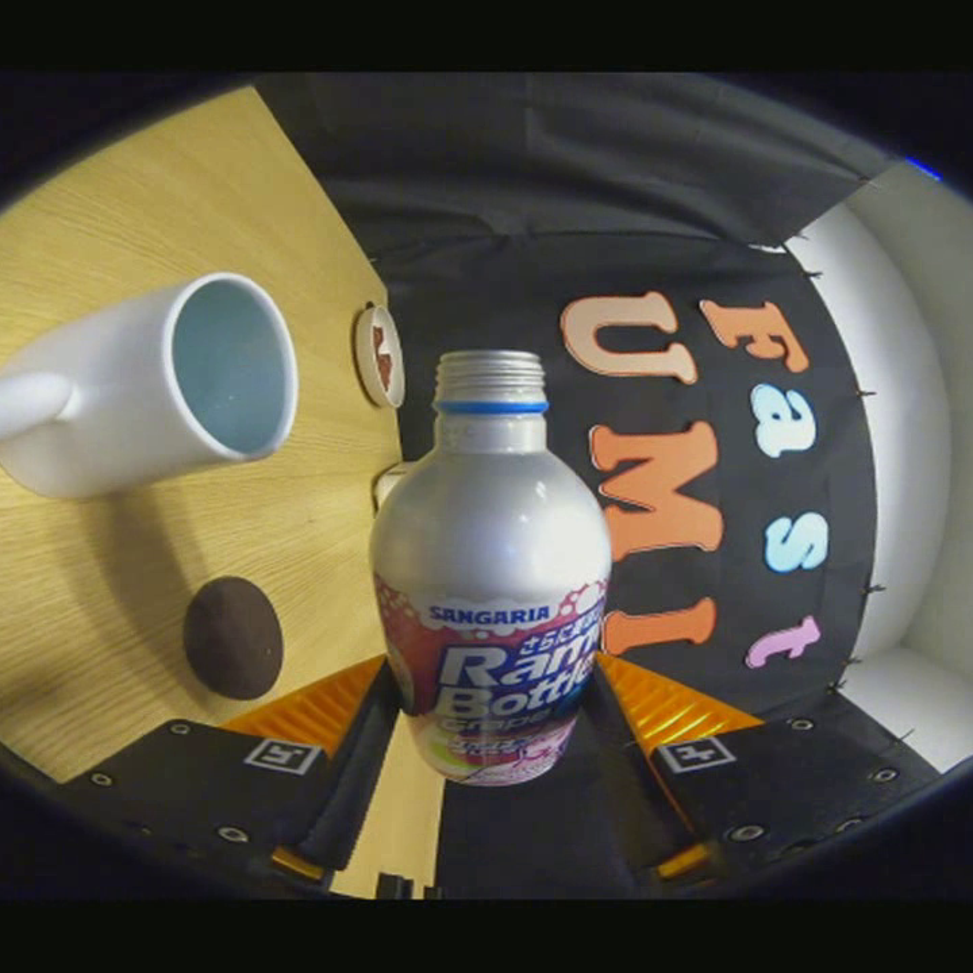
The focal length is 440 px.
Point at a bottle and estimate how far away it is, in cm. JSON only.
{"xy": [488, 529], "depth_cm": 9.4}
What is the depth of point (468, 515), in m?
0.095
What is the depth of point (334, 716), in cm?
9.6
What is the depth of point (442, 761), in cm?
12.2
